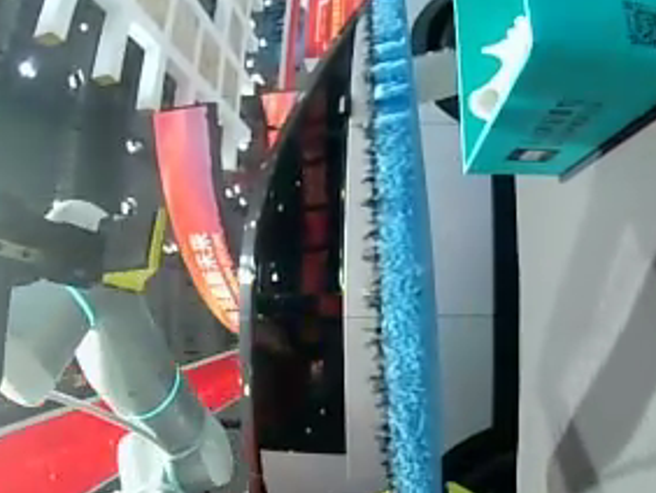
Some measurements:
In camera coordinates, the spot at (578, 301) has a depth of 57 centimetres.
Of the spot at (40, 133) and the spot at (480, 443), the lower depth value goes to the spot at (480, 443).
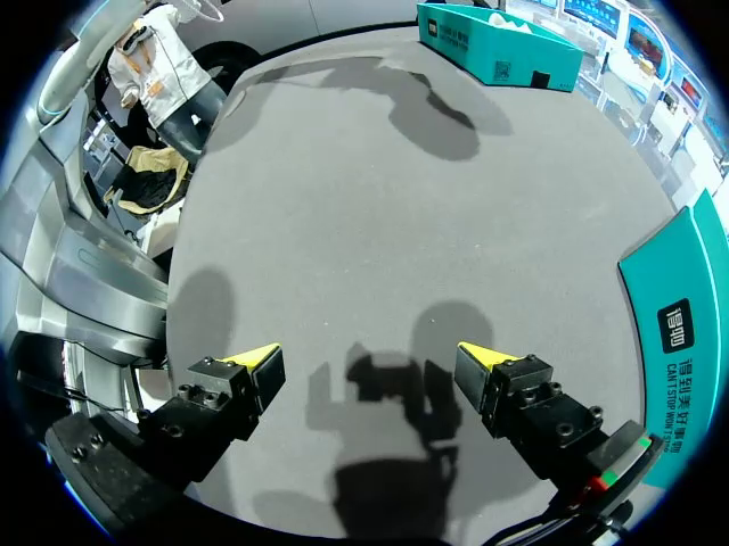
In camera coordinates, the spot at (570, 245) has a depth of 21 centimetres.
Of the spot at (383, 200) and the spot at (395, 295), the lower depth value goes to the spot at (395, 295).
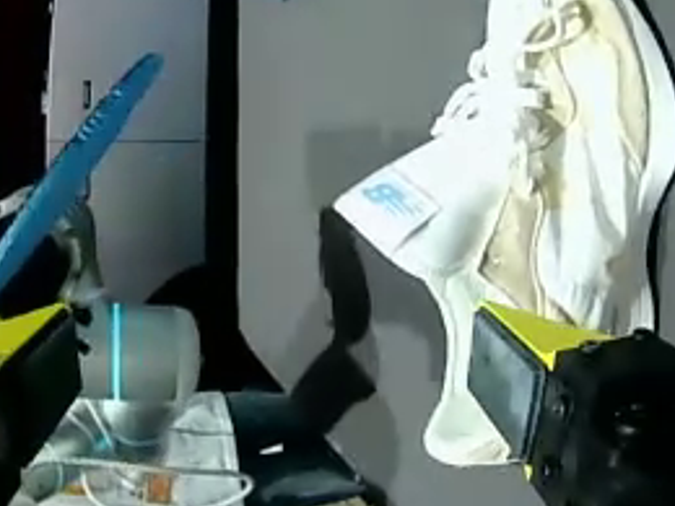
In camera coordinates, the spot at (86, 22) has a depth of 226 centimetres.
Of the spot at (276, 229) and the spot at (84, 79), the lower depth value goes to the spot at (276, 229).
